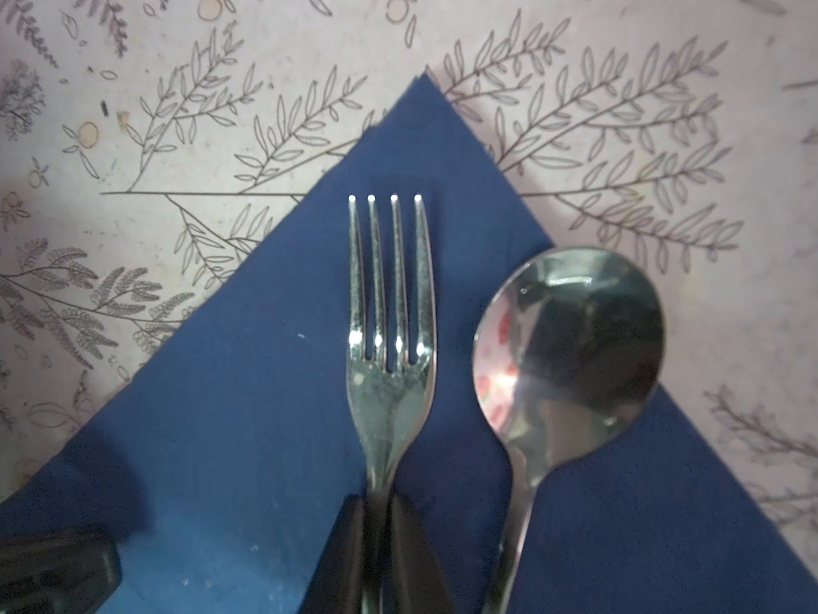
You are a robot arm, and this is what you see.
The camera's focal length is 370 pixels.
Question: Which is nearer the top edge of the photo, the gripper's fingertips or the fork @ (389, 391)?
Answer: The fork @ (389, 391) is closer to the top edge than the gripper's fingertips.

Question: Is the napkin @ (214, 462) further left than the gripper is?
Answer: yes

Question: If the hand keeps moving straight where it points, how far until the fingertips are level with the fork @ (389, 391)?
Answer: Still 1.2 centimetres.

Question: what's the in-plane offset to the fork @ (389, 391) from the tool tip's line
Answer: Correction is 0.4 centimetres right and 2.8 centimetres up.

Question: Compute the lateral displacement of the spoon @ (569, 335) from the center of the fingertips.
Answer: 4.1 centimetres right.

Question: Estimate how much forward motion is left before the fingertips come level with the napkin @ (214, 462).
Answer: Approx. 1.7 centimetres.

